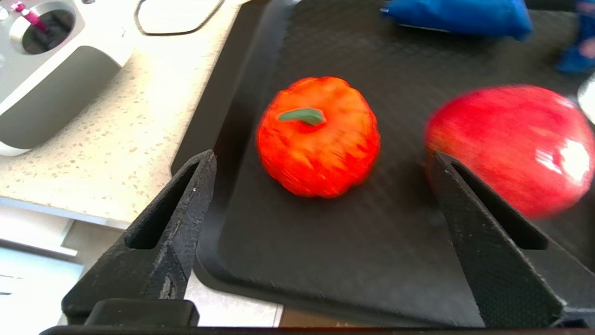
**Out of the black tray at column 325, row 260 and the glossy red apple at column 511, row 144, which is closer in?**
the glossy red apple

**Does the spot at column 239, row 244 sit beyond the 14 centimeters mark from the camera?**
yep

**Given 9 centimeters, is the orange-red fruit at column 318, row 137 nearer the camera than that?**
nope

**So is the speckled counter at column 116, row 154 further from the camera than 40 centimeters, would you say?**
nope

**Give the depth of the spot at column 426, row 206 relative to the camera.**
21.8 centimeters

